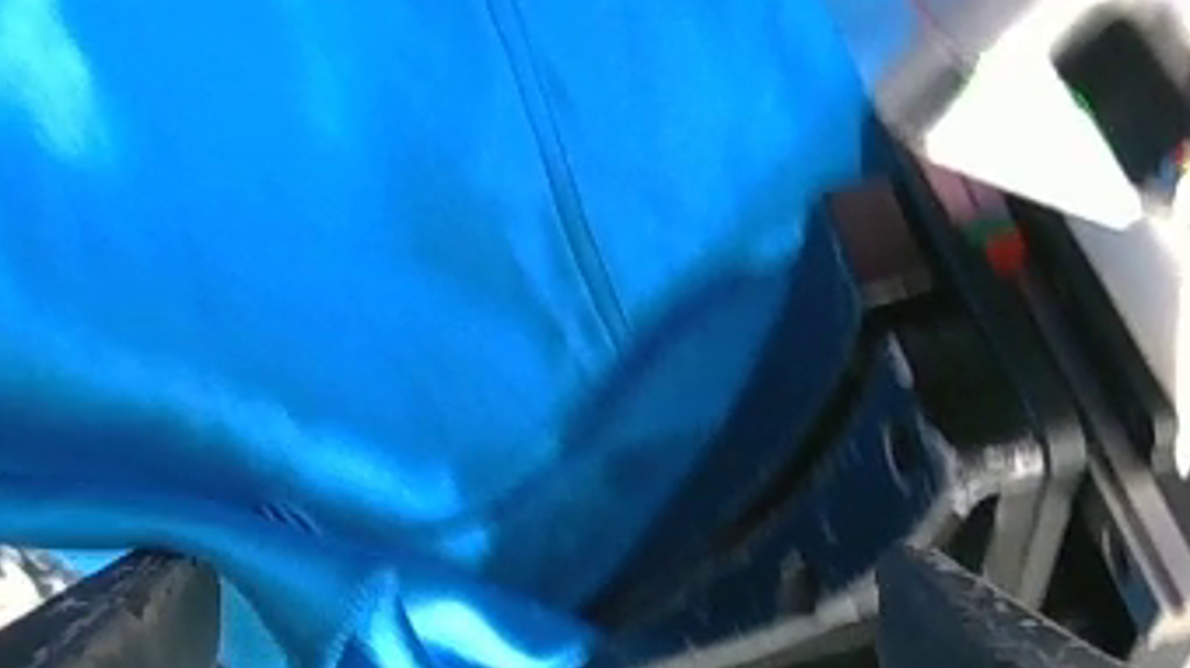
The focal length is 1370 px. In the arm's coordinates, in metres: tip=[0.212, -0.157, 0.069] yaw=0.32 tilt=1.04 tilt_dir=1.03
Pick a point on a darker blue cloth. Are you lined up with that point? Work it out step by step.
Darker blue cloth: at (383, 117)
Spot straight below the gripper: (216, 472)
Offset right in the picture ≈ 0.034 m
Offset up in the picture ≈ 0.046 m
Picture right, in the arm's axes = (cos(yaw), sin(yaw)) = (cos(0.32), sin(0.32)) = (0.949, 0.315)
Picture up, in the arm's axes = (-sin(yaw), cos(yaw)) = (-0.315, 0.949)
Move = offset right * picture right + offset up * picture up = 0.034 * (0.949, 0.315) + 0.046 * (-0.315, 0.949) = (0.018, 0.054) m
Goal = tip + move = (0.212, -0.157) + (0.018, 0.054) = (0.230, -0.103) m
Distance to move = sqrt(0.018^2 + 0.054^2) = 0.057 m
Lined up (within 0.02 m)? 0.057 >= 0.02, so no
